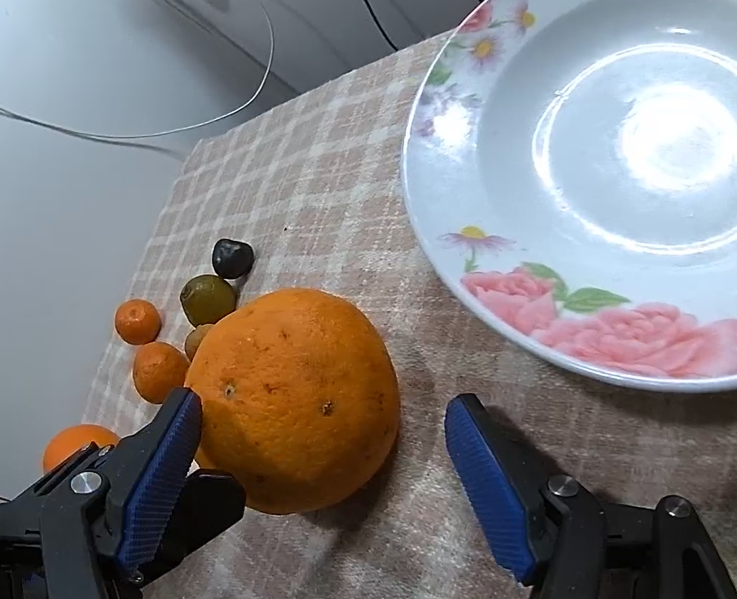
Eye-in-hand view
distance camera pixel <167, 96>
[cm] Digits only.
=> 43.1
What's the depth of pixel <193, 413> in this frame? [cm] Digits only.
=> 10.2
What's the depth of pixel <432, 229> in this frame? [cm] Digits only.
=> 12.4
